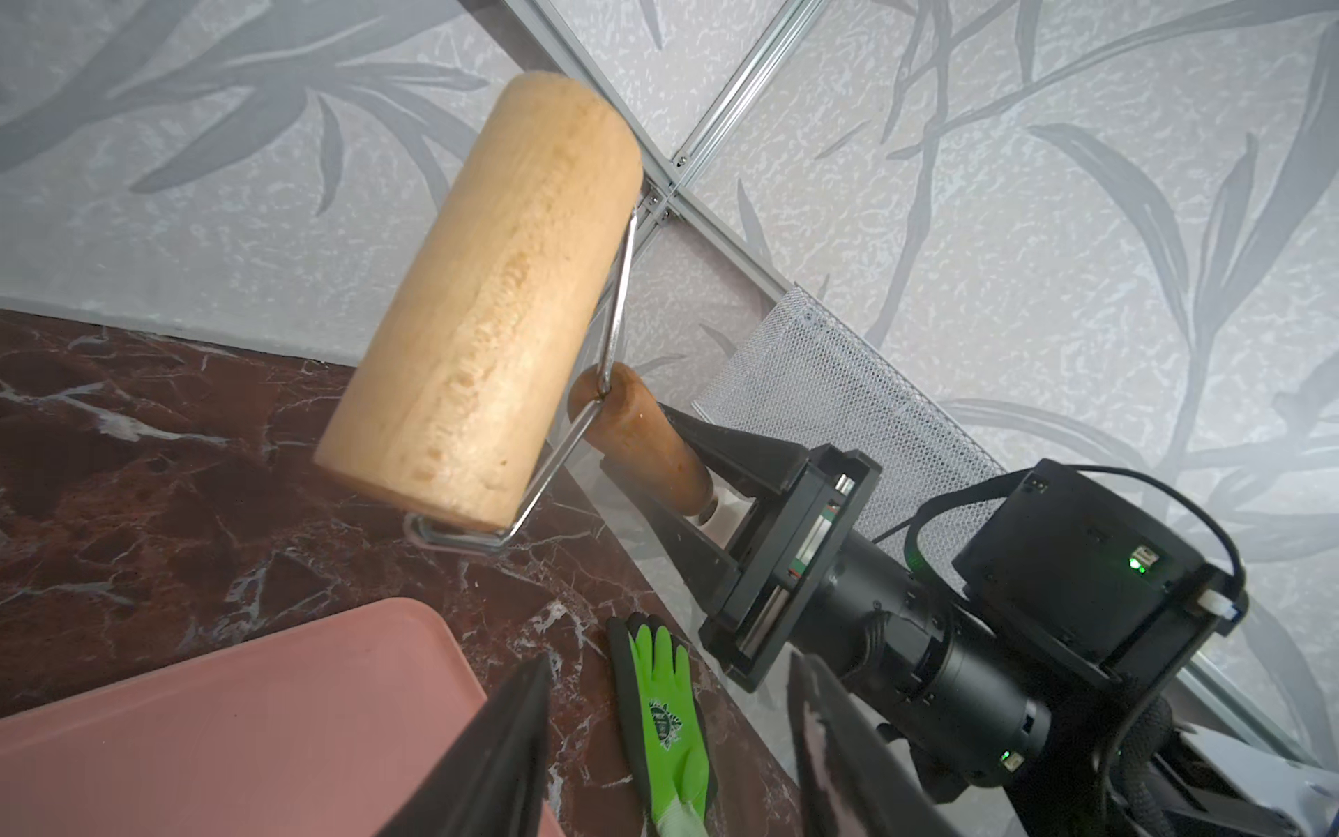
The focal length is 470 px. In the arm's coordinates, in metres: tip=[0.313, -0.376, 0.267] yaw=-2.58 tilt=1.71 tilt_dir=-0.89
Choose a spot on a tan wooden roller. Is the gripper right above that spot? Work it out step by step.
Tan wooden roller: at (439, 425)
Spot straight below the gripper: below the image
Offset right in the image ~ -0.065 m
Offset up in the image ~ 0.013 m
Image right, in the arm's axes = (cos(yaw), sin(yaw)) = (cos(-2.58), sin(-2.58)) = (-0.846, -0.533)
Image up, in the arm's axes = (-sin(yaw), cos(yaw)) = (0.533, -0.846)
Move = offset right * image right + offset up * image up = -0.065 * (-0.846, -0.533) + 0.013 * (0.533, -0.846) = (0.062, 0.024) m
Goal = tip + move = (0.313, -0.376) + (0.062, 0.024) = (0.375, -0.352) m
Length of the move = sqrt(0.062**2 + 0.024**2) = 0.066 m
Lined up (within 0.02 m)? 0.066 >= 0.02, so no
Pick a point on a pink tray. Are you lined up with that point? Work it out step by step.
Pink tray: at (290, 734)
Spot straight below the gripper: below the image
Offset right in the image ~ -0.062 m
Offset up in the image ~ 0.124 m
Image right, in the arm's axes = (cos(yaw), sin(yaw)) = (cos(-2.58), sin(-2.58)) = (-0.846, -0.533)
Image up, in the arm's axes = (-sin(yaw), cos(yaw)) = (0.533, -0.846)
Move = offset right * image right + offset up * image up = -0.062 * (-0.846, -0.533) + 0.124 * (0.533, -0.846) = (0.119, -0.072) m
Goal = tip + move = (0.313, -0.376) + (0.119, -0.072) = (0.432, -0.448) m
Length of the move = sqrt(0.119**2 + (-0.072)**2) = 0.139 m
Lined up (within 0.02 m)? 0.139 >= 0.02, so no
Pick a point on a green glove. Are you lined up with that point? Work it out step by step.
Green glove: at (653, 675)
Spot straight below the gripper: below the image
Offset right in the image ~ 0.175 m
Offset up in the image ~ 0.308 m
Image right, in the arm's axes = (cos(yaw), sin(yaw)) = (cos(-2.58), sin(-2.58)) = (-0.846, -0.533)
Image up, in the arm's axes = (-sin(yaw), cos(yaw)) = (0.533, -0.846)
Move = offset right * image right + offset up * image up = 0.175 * (-0.846, -0.533) + 0.308 * (0.533, -0.846) = (0.016, -0.354) m
Goal = tip + move = (0.313, -0.376) + (0.016, -0.354) = (0.329, -0.730) m
Length of the move = sqrt(0.016**2 + (-0.354)**2) = 0.354 m
Lined up (within 0.02 m)? 0.354 >= 0.02, so no
